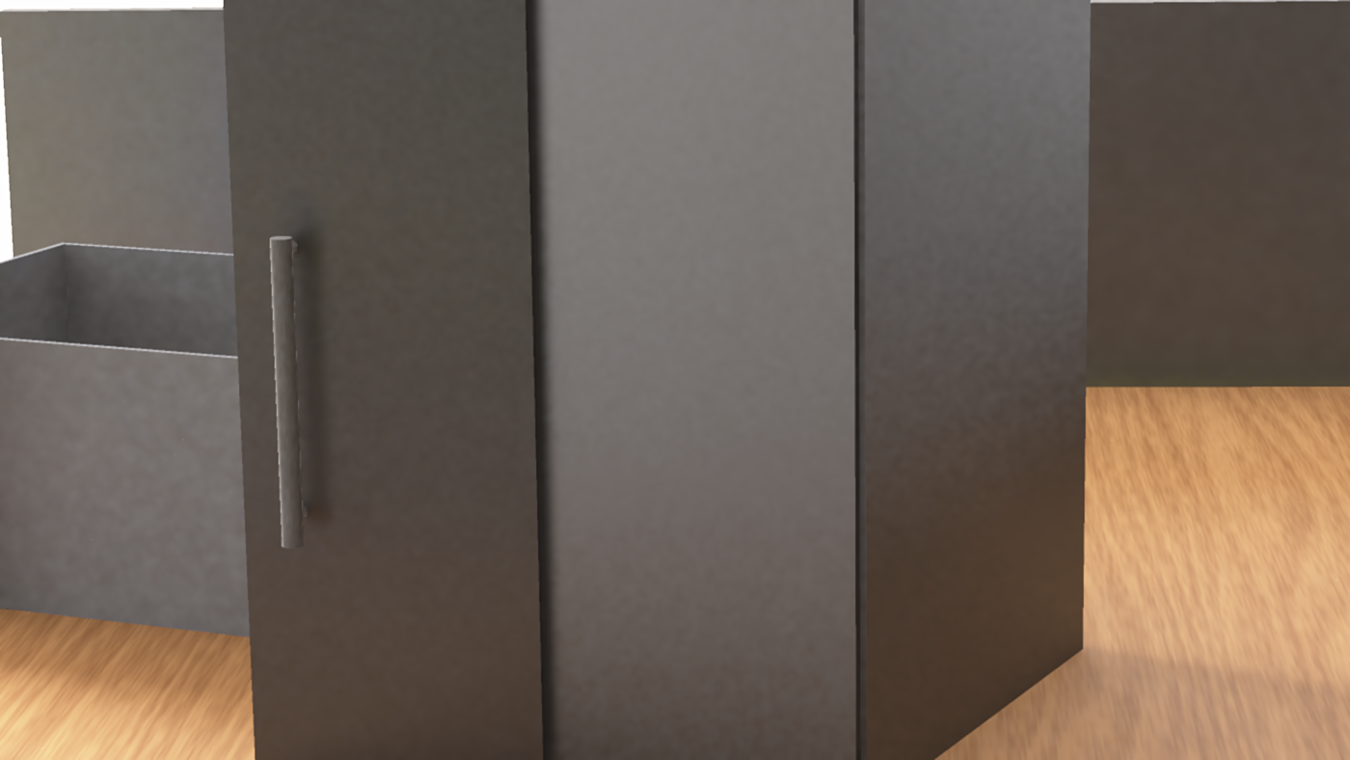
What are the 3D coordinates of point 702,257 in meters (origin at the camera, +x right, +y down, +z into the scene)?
(0.014, -0.061, 1.716)

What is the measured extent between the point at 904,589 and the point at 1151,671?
10.32 inches

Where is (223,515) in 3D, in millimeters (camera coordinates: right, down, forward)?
(-268, 80, 2045)

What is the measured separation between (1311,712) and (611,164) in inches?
19.82

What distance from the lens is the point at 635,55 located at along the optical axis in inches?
67.35

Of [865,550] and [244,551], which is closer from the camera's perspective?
[865,550]

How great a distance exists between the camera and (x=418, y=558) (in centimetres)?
178.8

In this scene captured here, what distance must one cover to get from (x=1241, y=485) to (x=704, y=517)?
2.426 feet

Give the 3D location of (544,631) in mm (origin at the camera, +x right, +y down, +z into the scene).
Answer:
(-68, 131, 1803)

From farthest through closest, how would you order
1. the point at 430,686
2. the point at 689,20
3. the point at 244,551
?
the point at 244,551, the point at 430,686, the point at 689,20

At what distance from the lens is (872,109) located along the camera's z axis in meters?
1.67

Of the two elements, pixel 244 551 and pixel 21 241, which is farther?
pixel 21 241

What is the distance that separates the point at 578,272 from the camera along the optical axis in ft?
5.74

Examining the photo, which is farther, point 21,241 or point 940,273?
point 21,241

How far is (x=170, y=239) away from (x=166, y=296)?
1.243 feet

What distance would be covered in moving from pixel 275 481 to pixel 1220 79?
1130mm

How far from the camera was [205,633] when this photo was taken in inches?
81.34

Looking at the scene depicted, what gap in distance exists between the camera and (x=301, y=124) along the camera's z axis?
5.712 ft

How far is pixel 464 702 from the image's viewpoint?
71.03 inches

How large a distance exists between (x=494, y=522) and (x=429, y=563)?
41mm

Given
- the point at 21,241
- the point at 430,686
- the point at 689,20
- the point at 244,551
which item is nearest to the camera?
the point at 689,20

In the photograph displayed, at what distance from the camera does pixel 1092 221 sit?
2704 mm

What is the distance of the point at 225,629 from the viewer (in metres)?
2.06
